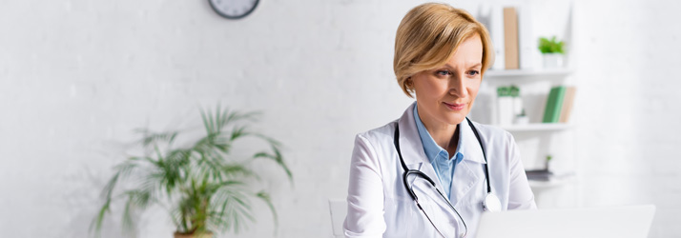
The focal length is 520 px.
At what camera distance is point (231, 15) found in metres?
2.56

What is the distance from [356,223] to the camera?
0.97 meters

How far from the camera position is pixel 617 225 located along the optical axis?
0.74m

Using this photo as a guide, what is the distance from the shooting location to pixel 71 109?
8.54ft

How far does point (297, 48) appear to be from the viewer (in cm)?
257

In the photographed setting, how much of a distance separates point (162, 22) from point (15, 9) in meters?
0.74

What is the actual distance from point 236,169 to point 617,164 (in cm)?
185

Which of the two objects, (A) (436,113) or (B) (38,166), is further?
(B) (38,166)

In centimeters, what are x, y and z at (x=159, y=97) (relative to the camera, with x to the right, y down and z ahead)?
(-91, -11, 259)

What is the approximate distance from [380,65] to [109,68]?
4.46 feet

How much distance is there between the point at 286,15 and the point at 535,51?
1.21 metres

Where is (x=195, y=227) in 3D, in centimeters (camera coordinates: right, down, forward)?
(-68, 50, 240)

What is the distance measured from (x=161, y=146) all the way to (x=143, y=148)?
93mm

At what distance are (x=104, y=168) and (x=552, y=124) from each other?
85.8 inches

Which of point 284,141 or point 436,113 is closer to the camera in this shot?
point 436,113

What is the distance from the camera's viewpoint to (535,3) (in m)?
2.52

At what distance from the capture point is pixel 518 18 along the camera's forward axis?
2.32 m

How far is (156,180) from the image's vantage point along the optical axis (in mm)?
2561

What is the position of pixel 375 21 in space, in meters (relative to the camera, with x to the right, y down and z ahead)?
(0.17, -0.48, 2.55)

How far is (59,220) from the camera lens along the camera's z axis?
8.61 ft
